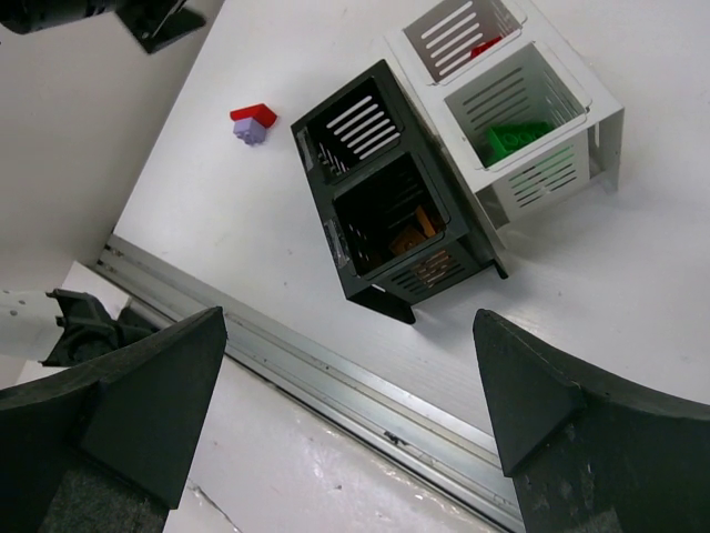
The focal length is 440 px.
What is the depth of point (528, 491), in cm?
9.8
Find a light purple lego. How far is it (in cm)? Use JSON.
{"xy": [247, 130], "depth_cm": 59.4}
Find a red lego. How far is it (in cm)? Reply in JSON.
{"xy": [257, 111], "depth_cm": 59.5}
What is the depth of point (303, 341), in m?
0.498
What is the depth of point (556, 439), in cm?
8.4
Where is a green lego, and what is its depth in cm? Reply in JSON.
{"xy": [506, 139], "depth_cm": 37.4}
